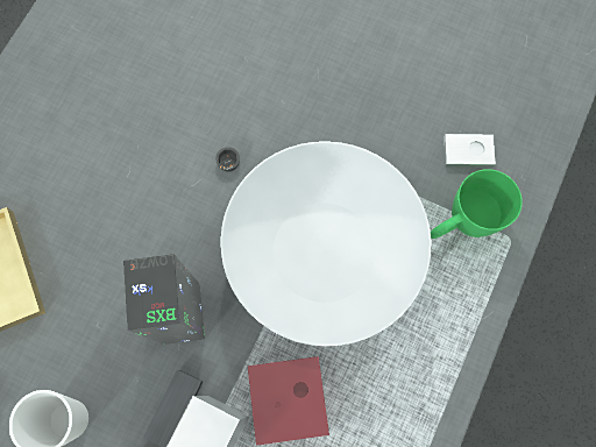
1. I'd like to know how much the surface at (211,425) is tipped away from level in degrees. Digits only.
0
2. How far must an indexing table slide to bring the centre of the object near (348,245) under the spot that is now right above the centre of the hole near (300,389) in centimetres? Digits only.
17
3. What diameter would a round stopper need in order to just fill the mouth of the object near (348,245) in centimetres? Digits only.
24
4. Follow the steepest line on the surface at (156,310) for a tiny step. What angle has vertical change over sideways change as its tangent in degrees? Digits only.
0
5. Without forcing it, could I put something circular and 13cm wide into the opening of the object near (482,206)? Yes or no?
no
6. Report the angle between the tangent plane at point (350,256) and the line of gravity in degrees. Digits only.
90
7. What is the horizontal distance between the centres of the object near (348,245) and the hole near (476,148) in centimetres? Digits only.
24
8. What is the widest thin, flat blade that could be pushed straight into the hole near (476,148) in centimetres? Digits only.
2
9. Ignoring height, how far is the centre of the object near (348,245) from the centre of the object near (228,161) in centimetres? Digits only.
17
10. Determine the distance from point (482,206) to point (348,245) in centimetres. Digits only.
18
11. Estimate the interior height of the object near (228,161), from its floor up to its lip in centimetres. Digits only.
1
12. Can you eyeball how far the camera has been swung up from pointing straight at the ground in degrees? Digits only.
15
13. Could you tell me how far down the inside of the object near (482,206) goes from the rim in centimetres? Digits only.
6
